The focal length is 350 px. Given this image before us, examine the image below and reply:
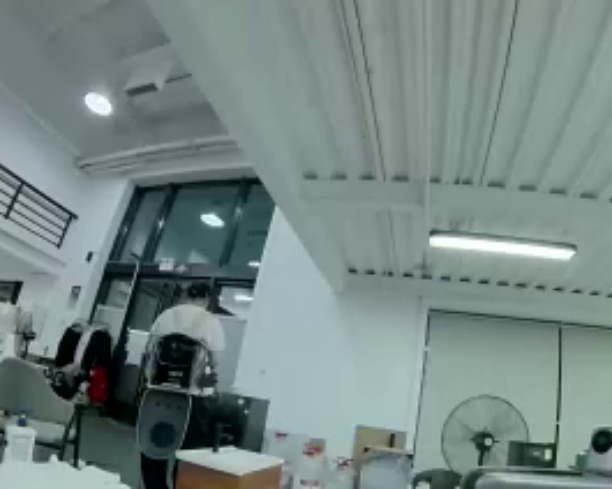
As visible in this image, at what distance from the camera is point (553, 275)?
130.19 inches

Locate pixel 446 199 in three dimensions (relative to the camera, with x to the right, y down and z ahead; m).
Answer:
(1.044, -0.369, 2.526)

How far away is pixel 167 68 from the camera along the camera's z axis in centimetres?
516.4

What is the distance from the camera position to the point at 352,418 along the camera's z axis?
3.740m

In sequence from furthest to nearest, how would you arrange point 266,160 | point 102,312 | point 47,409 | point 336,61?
1. point 102,312
2. point 266,160
3. point 336,61
4. point 47,409

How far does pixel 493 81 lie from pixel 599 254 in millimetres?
2257

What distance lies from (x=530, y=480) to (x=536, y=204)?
8.979 feet

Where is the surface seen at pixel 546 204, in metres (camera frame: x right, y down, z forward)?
(1.764, -0.379, 2.277)

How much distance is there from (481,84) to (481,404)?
8.026 feet

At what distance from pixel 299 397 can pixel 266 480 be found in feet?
7.712

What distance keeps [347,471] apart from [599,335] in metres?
3.546

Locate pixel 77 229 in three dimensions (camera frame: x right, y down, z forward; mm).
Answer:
(-4639, -465, 6752)

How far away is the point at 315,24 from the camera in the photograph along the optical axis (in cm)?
172.3

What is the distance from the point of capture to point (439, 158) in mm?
2341

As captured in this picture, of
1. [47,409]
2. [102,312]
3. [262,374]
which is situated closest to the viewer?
[47,409]

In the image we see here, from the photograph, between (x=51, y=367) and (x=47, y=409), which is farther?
(x=51, y=367)

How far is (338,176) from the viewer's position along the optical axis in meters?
2.829

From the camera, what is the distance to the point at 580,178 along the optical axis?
6.697 feet

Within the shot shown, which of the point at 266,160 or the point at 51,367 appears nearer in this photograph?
the point at 266,160

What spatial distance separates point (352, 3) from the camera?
1.565m

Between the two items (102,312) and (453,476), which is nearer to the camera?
(453,476)

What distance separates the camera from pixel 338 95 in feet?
6.937

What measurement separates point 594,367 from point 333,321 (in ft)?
11.180
